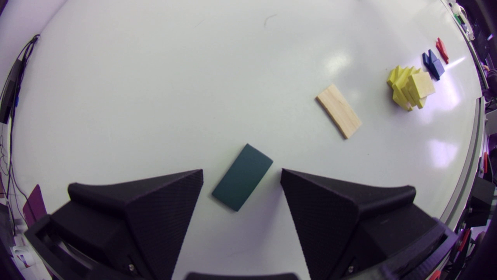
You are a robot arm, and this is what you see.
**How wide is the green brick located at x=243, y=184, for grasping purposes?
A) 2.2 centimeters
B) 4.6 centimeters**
A

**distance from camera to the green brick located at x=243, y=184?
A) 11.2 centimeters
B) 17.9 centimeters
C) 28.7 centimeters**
A

